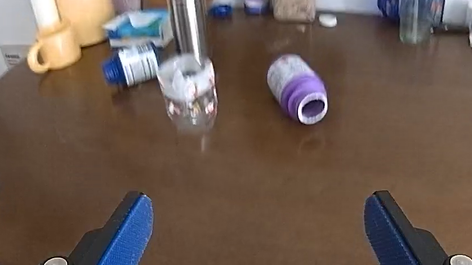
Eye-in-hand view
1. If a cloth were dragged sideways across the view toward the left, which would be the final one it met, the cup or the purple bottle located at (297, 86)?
The cup
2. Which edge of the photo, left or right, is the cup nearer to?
Left
